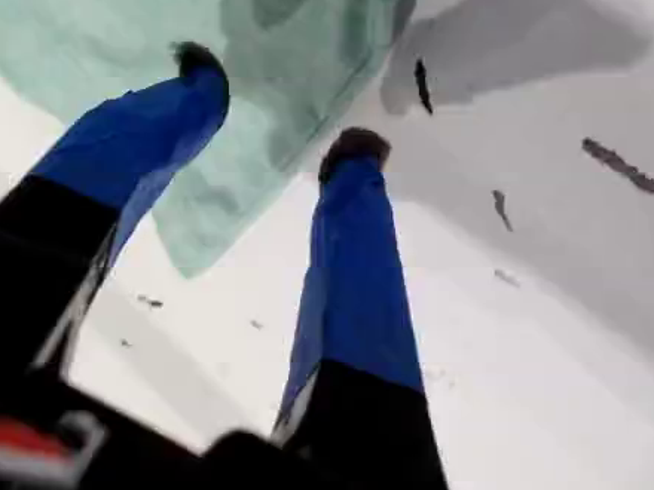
Q: Need to know if the table near (627, 354) is further from the camera than the dark flecks near (620, 164). True or false?
A: True
Q: Need to know if the point at (97, 357) is further from the camera than the point at (409, 48). True or false?
A: True
Q: Need to know if the point at (641, 67) is further from the camera than the point at (601, 322). True or false?
A: False
Q: Compute the depth of the point at (611, 288) in camera coordinates. (in centimetres) Use a full sentence.
A: Looking through the camera, the point at (611, 288) is about 17.8 cm away.
Q: How far off is the point at (601, 322) from the table near (627, 354), in centimetres? Use a full sentence.
A: The direct distance between the table near (627, 354) and the point at (601, 322) works out to 1.1 cm.
Q: Checking: how far is the point at (416, 140) from my camera right now, in centimetres? Use a full sentence.
A: From the lens, the point at (416, 140) is about 18.4 cm away.
